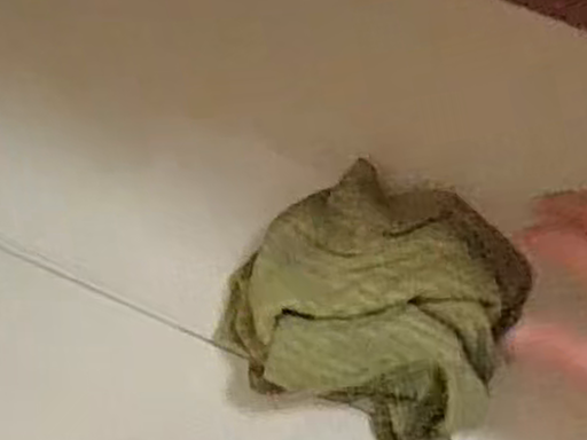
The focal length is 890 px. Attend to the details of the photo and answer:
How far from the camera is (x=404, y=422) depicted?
451mm

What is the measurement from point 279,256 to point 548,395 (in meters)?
0.161

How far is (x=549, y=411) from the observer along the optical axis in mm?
465

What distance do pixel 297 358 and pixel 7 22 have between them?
0.395 m

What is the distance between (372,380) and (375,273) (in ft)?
0.185

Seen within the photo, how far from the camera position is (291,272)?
0.453 meters

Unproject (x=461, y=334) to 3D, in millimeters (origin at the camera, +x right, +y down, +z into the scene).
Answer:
(85, 58, 445)

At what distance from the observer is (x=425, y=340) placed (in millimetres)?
440

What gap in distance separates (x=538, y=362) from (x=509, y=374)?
0.053 feet

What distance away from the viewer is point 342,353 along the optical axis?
0.438m

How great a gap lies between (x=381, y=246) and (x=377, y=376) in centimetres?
6.9

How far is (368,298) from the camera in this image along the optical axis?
17.66 inches

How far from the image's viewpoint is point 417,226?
1.530 ft

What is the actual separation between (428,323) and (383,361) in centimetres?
3.0

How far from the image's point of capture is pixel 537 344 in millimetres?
470

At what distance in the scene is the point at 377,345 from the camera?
1.442ft

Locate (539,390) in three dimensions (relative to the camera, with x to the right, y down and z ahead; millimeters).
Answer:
(131, 91, 467)

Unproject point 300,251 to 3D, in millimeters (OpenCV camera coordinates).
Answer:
(4, 17, 460)
